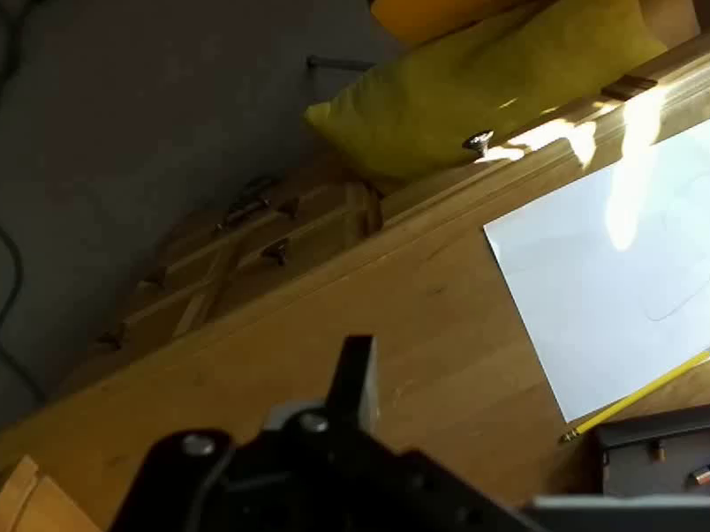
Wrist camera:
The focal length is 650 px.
Distance of the dark floor seen at (x=144, y=115) from the lens? Report lengths in mm. Leave out the unit.
1251

The spot seen at (x=426, y=309) and the yellow pencil seen at (x=638, y=393): distance? Report lengths in mm. Leave out the unit.
222

dist pixel (x=434, y=98) to the black tray seen at (x=656, y=425)? Report lengths in mm. Leave out the unit.
429

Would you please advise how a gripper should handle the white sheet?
Pinch it gently by an edge and lift slowly so it doesn't crease or tear.

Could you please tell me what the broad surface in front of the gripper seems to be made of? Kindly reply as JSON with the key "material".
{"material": "wood"}

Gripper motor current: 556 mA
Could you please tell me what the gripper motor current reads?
It reads 556 mA.

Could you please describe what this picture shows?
A dark gripper reaches over a wooden surface holding a white sheet of paper, a yellow pencil and a dark case, with a yellow cushion and wooden drawers beyond.

Depth check: is the yellow pencil seen at (x=638, y=393) in front of the yellow cushion seen at (x=479, y=80) from the camera's point of view?
yes

